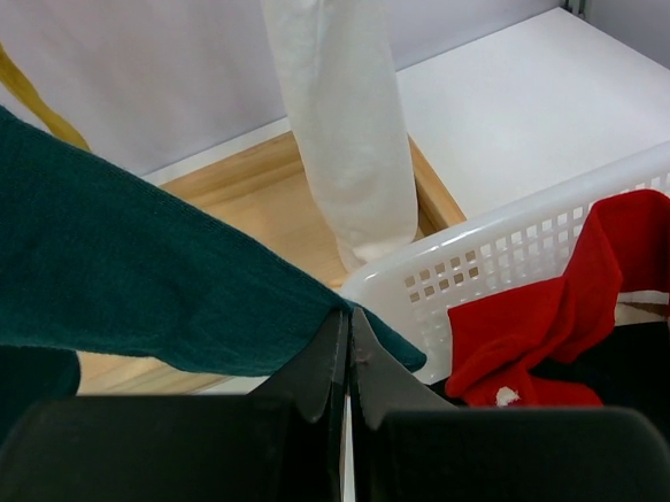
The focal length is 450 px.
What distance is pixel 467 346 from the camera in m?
0.275

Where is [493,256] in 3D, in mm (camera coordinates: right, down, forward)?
(101, 4, 283)

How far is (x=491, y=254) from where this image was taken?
28.2cm

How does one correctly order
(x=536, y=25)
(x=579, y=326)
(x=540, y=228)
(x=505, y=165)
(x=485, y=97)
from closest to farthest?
(x=579, y=326)
(x=540, y=228)
(x=505, y=165)
(x=485, y=97)
(x=536, y=25)

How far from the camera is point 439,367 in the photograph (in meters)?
0.317

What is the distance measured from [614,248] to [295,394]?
0.269 meters

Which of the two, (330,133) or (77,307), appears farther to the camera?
(330,133)

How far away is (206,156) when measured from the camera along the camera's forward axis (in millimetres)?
614

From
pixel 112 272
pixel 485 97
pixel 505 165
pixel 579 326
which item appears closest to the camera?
pixel 112 272

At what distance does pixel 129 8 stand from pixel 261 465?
0.605 m

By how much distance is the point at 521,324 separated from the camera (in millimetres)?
250

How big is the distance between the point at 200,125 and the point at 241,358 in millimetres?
531

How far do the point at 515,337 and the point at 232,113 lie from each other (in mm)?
520

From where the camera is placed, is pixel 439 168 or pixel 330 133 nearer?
pixel 330 133

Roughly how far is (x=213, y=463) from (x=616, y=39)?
2.345 ft

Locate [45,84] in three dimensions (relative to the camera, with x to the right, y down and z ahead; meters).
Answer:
(-0.347, -0.199, 0.543)

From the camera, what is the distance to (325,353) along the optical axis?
0.104 m

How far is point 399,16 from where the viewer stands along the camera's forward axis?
23.13 inches

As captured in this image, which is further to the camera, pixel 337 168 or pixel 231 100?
pixel 231 100

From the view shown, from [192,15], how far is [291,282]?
50.7 cm

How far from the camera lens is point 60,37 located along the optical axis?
0.514 m

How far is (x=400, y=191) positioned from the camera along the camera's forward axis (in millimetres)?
307

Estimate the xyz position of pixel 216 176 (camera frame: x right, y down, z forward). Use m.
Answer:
(-0.130, -0.082, 0.498)
